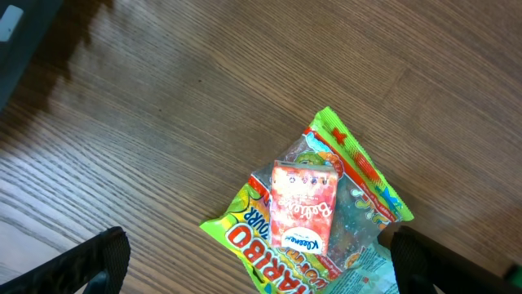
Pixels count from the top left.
[request] Tell me the x, y, z offset in centimetres from the gripper's fingertips to the pink packet, along camera axes x right, y forward, z up.
[reply] (3.3, 11.2, 0.6)
